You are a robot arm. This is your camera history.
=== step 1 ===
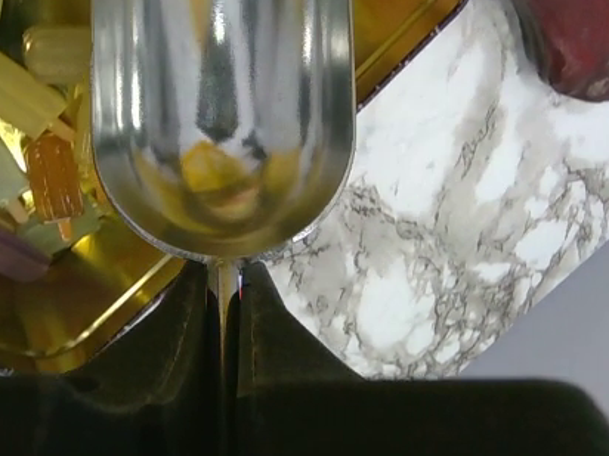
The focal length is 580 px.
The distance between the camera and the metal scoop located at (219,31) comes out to 4.7 inches.
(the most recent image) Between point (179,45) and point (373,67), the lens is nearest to point (179,45).
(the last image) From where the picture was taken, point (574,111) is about 12.8 inches away.
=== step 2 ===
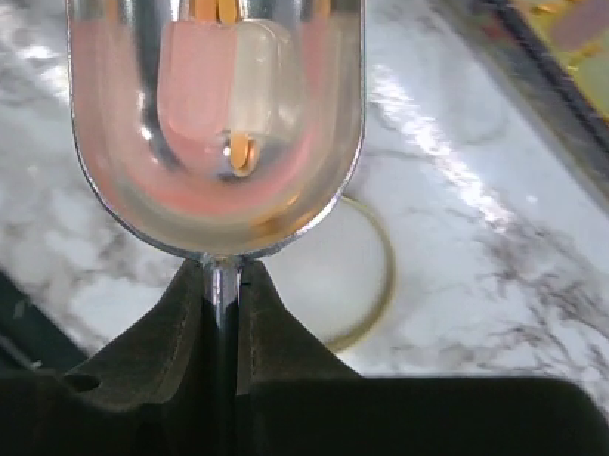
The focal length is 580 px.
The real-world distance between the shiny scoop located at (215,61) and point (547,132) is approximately 8.5 inches.
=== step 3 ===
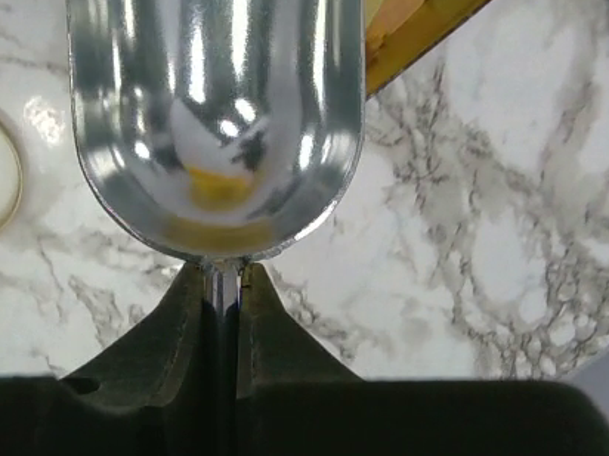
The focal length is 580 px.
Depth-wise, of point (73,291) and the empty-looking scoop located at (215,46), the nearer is the empty-looking scoop located at (215,46).
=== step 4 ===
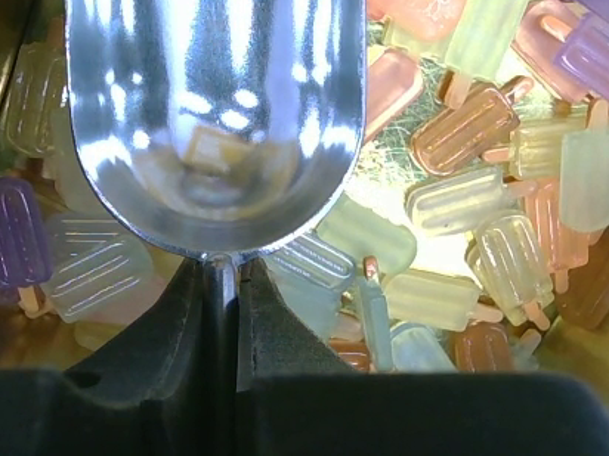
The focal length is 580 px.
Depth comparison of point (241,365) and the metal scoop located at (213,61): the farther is the metal scoop located at (213,61).
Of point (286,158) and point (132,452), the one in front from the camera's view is point (132,452).
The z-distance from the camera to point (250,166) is 4.6 inches.
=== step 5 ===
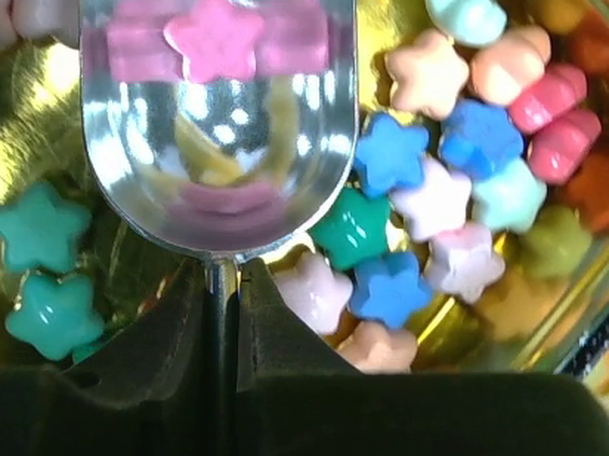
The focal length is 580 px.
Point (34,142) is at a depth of 5.7 inches.
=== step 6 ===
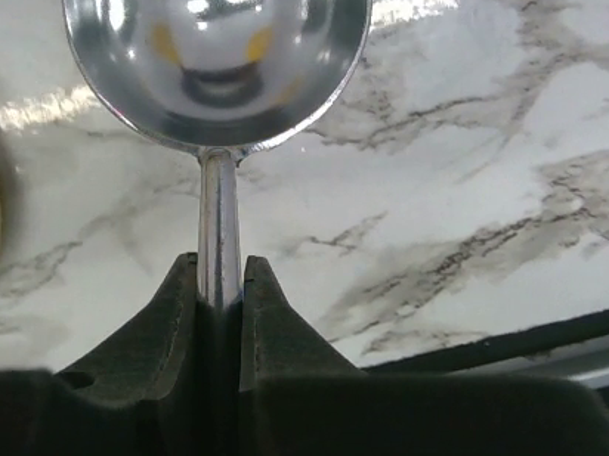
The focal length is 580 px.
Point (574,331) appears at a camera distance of 9.2 inches.
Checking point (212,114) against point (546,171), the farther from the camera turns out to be point (546,171).
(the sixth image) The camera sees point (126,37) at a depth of 4.6 inches.
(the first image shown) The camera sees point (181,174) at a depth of 4.7 inches.
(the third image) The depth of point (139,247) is 13.3 inches.
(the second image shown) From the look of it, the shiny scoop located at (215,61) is 4.2 inches from the camera.
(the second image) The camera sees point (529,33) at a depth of 8.5 inches.
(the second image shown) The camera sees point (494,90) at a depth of 10.7 inches.
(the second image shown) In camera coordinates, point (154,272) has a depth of 11.2 inches.
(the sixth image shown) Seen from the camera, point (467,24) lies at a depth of 6.3 inches.
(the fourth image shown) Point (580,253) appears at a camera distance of 6.9 inches.
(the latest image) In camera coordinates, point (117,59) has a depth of 4.6 inches.
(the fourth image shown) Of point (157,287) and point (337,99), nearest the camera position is point (337,99).
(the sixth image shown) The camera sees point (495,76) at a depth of 6.7 inches.
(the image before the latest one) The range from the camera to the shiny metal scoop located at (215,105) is 4.9 inches.
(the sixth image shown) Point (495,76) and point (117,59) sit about 4.3 inches from each other.
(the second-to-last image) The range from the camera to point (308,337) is 3.7 inches.
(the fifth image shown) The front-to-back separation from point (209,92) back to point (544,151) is 1.8 inches.
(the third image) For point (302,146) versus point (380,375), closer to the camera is point (302,146).
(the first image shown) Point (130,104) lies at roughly 4.6 inches from the camera.
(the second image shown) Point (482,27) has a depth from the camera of 9.6 inches.
